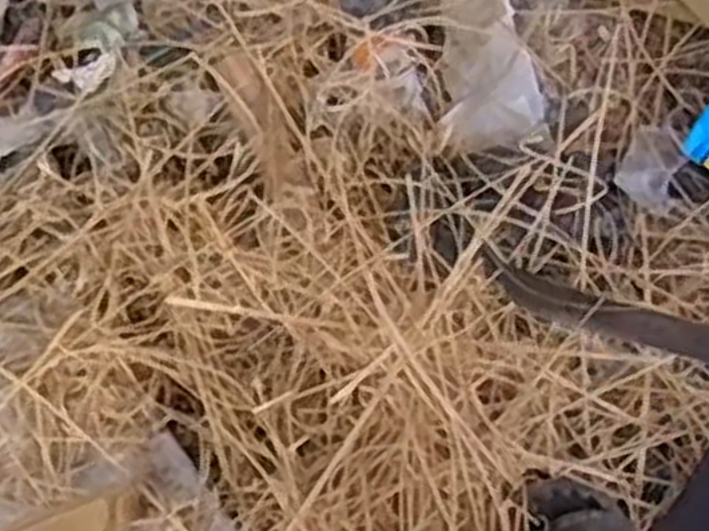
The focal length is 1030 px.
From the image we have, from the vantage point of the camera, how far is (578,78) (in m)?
1.075

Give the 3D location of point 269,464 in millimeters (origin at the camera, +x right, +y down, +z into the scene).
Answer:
(-65, 157, 815)

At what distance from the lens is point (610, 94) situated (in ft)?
3.507

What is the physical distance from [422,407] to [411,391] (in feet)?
0.052

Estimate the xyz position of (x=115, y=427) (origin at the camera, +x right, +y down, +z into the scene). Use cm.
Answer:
(-18.4, 12.8, 82.7)

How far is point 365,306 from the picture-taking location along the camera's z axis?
85.5cm

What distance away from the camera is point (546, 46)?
1.069 meters

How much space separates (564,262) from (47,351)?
45.0cm

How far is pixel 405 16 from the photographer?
113.2 centimetres

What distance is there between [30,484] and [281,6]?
54.5 cm

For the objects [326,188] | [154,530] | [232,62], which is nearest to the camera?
[154,530]

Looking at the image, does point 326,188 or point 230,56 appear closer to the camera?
point 326,188

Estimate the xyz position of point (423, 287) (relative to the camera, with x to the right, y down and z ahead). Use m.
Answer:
(0.062, 0.019, 0.884)

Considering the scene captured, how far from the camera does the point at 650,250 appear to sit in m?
0.985

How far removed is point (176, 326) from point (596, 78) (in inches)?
20.34

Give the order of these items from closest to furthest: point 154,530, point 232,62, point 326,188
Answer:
point 154,530 → point 326,188 → point 232,62

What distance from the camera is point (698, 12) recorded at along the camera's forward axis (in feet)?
3.573

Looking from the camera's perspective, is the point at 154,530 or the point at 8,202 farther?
the point at 8,202

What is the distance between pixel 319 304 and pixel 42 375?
0.223 metres

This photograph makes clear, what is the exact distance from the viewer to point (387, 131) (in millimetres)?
1008

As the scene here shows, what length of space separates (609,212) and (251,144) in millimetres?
346

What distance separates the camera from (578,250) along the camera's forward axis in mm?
930
